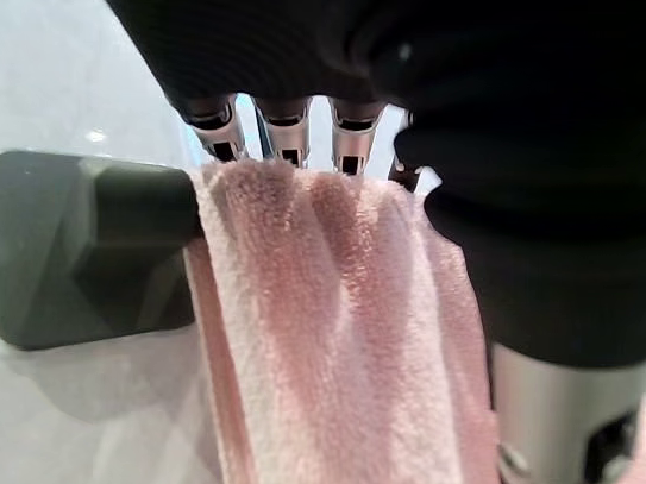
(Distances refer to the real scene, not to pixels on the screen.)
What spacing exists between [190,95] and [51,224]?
8.1cm

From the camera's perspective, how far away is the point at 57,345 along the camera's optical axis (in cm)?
12.7

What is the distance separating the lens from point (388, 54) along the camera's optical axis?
0.059 meters

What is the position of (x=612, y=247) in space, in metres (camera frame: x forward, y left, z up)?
(0.045, -0.035, -0.001)

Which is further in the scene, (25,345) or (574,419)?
(25,345)

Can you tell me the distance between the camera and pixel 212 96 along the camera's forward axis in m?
0.095

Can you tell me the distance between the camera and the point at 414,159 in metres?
0.067

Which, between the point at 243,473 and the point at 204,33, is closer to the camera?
the point at 204,33

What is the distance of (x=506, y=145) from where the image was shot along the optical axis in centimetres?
4.8

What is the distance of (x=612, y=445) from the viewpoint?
6.0cm

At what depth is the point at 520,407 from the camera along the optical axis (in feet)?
0.209

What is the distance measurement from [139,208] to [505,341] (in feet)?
0.279

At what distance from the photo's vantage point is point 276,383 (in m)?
0.103

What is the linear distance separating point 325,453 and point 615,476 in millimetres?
70

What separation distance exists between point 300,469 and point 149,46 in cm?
11.0

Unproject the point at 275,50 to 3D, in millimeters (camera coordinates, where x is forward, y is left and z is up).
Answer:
(75, 9, 37)

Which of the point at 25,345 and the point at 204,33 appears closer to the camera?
the point at 204,33

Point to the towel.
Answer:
(333, 349)
